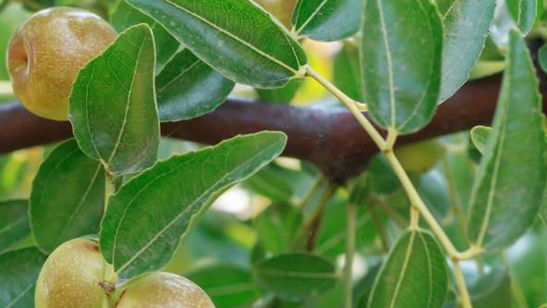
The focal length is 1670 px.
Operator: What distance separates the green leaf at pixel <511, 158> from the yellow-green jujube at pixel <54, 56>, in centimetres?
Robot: 12.1 centimetres
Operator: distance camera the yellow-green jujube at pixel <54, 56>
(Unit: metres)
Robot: 0.421 metres
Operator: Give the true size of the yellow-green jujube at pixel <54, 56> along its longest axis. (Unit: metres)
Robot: 0.029 metres
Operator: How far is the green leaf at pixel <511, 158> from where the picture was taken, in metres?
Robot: 0.362 metres
